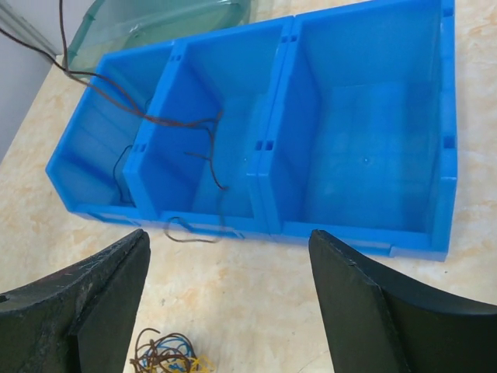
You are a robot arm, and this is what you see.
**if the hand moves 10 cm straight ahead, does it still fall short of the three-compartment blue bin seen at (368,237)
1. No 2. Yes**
1

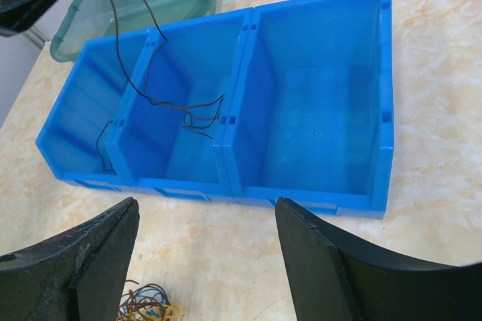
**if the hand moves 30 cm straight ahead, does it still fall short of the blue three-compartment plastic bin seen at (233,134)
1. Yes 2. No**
2

